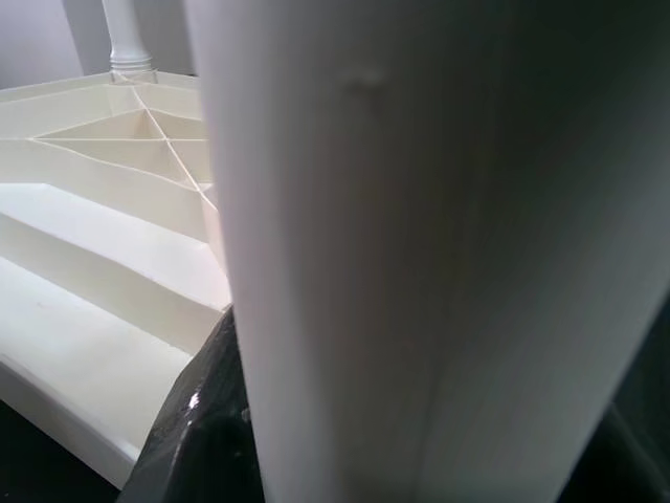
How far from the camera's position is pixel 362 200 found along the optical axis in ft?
0.163

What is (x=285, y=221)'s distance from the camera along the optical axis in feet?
0.179

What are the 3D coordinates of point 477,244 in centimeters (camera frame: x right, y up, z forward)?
(1.7, 0.0, 5.0)

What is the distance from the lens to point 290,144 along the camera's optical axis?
50mm

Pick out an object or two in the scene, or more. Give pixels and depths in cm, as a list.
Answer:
- leg (419, 253): 5.1 cm

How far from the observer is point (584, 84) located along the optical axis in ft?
0.146

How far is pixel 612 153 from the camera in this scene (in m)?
0.049

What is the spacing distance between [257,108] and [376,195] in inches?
0.72

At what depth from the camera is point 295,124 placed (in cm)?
4.9

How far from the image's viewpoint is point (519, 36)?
4.1 cm

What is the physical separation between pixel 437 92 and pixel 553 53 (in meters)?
0.012

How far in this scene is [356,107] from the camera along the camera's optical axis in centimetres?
4.7

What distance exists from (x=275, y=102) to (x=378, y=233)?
2.0cm

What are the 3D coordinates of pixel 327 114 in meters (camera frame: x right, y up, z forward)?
(-0.001, 0.015, 0.048)
